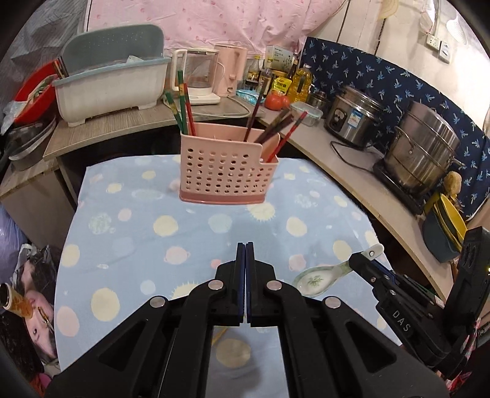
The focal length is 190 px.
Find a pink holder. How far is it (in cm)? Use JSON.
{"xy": [222, 169], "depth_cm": 33.2}
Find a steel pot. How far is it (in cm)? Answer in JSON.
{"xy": [404, 165], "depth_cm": 50.2}
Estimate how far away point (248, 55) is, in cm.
85.5
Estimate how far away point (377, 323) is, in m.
0.24
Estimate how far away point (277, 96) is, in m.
0.81
